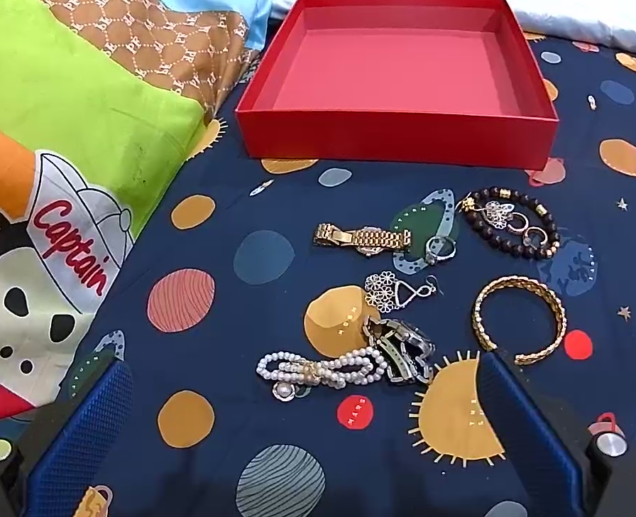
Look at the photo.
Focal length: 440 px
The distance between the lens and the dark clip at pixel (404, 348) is 235mm.
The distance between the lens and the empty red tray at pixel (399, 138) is 305mm.
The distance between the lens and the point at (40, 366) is 245mm.
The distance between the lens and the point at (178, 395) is 241mm.
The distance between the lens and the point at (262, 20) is 453mm.
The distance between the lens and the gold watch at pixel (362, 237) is 285mm.
